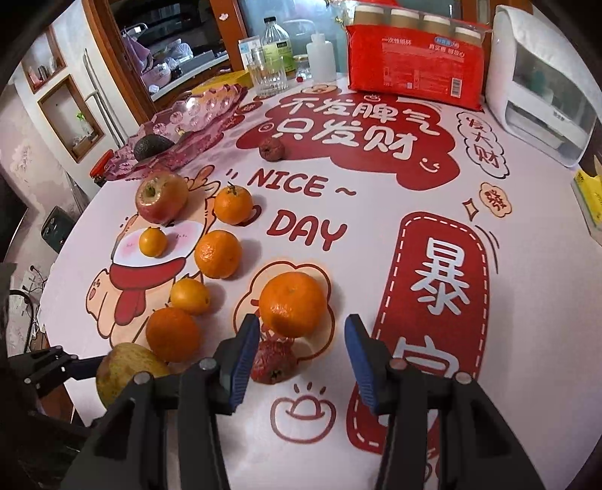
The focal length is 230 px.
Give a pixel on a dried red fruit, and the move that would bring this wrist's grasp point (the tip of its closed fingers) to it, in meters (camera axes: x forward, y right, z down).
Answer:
(271, 148), offset (0.126, -0.038, -0.172)

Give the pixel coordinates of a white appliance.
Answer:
[542, 86]

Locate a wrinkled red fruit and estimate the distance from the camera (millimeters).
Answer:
(272, 364), 132 millimeters

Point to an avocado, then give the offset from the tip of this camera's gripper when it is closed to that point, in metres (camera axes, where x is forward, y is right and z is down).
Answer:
(150, 146), offset (0.157, -0.253, -0.225)

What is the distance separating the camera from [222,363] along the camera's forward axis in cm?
7.7

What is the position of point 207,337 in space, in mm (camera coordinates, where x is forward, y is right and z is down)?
(173, -78, 64)

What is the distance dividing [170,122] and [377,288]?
19.39 inches

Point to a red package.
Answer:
[416,56]

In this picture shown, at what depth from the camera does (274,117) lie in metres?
0.348

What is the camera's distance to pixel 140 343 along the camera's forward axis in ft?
0.581

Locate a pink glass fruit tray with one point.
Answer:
(187, 124)

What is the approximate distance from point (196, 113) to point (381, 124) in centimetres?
35.5

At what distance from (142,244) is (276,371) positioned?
7.74 inches

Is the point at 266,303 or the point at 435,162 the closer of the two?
the point at 266,303

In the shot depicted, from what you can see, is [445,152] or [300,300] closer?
[300,300]

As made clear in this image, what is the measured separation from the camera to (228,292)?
7.51 inches

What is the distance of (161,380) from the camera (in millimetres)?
66

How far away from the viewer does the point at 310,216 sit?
217 millimetres

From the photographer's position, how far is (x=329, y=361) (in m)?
0.151

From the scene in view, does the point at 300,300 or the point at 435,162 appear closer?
the point at 300,300

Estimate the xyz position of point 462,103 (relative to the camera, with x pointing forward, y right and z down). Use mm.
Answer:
(298, 325, -317)

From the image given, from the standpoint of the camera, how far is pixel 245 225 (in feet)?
0.738

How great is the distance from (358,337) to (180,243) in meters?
0.215
